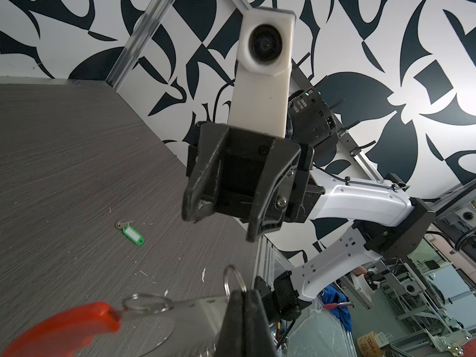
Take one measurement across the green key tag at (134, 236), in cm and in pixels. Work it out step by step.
True span ≈ 5.0 cm
Endpoints: (123, 227), (143, 243)
Span in pixels = √((143 - 123)² + (243 - 227)²) = 26 px
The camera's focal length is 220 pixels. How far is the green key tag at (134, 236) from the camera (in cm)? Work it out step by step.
Distance = focal length · true span / span in pixels = 220 · 5.0 / 26 = 42.3 cm
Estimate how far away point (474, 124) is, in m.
0.60
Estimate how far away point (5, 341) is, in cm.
24.6
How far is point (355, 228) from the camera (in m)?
0.42
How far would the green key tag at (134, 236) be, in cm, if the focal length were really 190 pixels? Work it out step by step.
Distance = focal length · true span / span in pixels = 190 · 5.0 / 26 = 36.5 cm
